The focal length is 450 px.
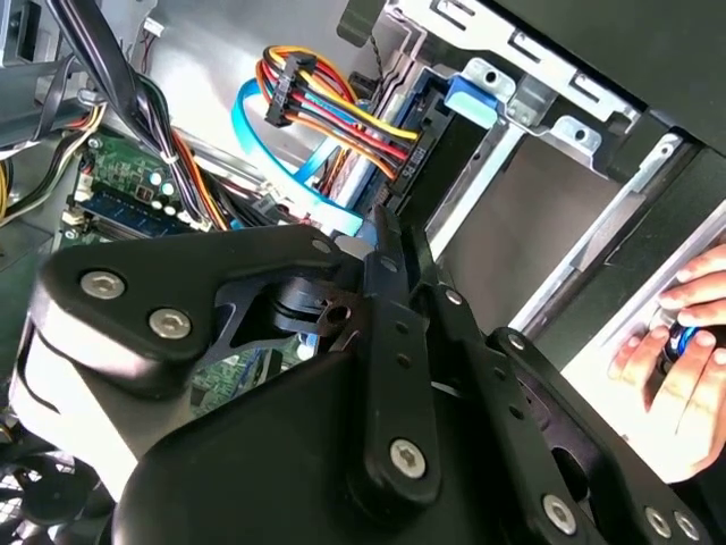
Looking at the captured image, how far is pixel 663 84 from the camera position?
12.5cm

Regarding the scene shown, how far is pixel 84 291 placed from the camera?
67 mm

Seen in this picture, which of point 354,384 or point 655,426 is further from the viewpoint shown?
point 655,426

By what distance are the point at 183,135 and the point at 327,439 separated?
28.0cm

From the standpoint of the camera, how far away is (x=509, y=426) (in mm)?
78

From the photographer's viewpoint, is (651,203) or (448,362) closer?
(448,362)

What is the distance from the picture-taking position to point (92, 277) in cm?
7.0

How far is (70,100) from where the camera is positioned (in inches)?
9.56

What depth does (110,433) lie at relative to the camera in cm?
6.4

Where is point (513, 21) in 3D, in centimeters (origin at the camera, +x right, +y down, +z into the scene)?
(4.1, -6.8, 12.1)

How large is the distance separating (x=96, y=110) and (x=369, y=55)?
0.537 ft

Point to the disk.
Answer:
(459, 136)

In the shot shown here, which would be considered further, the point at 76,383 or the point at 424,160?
the point at 424,160

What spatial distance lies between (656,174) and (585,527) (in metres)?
0.120

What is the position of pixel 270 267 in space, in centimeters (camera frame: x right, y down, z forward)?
(-1.9, -0.1, 9.6)

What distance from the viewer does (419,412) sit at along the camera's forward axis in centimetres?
7.4

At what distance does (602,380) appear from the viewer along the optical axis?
40.1 cm

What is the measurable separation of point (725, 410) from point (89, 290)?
16.61 inches
